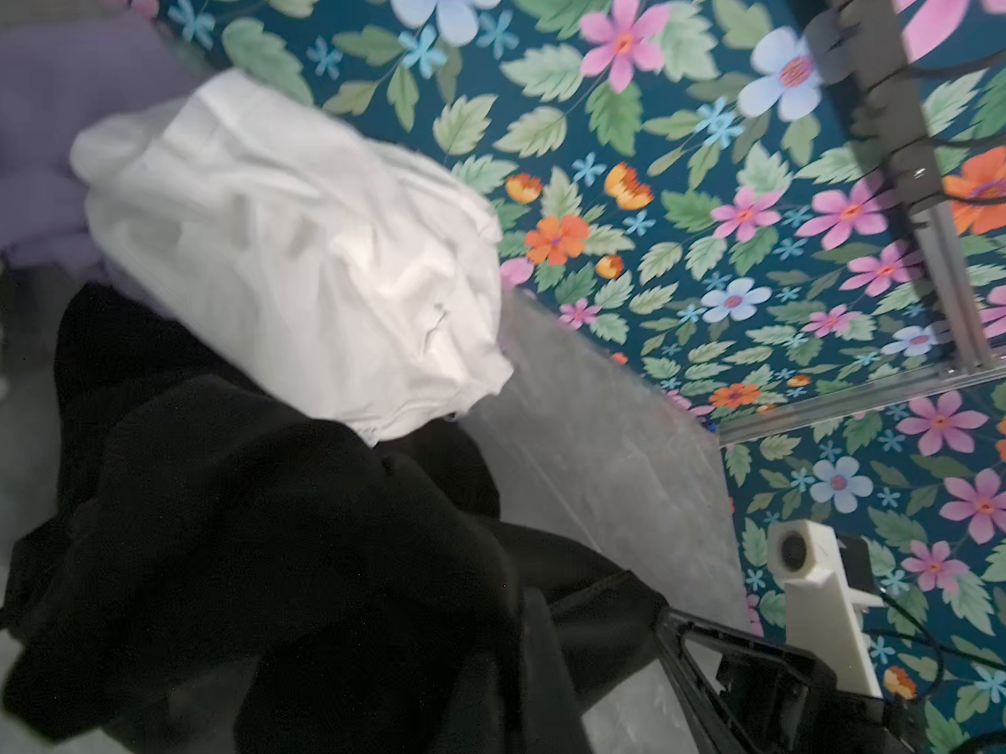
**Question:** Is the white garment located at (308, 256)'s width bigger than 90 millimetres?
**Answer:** Yes

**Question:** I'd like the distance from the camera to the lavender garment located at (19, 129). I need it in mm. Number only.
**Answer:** 286

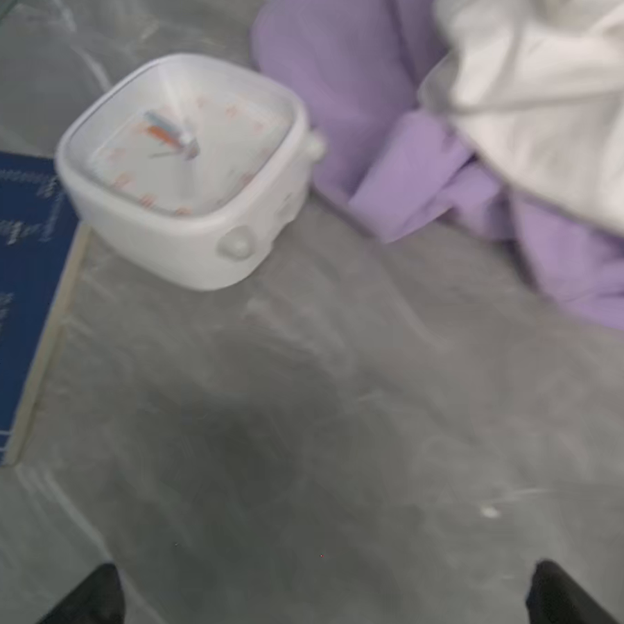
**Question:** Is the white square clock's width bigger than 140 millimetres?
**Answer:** No

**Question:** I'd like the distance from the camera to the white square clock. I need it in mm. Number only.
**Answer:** 202

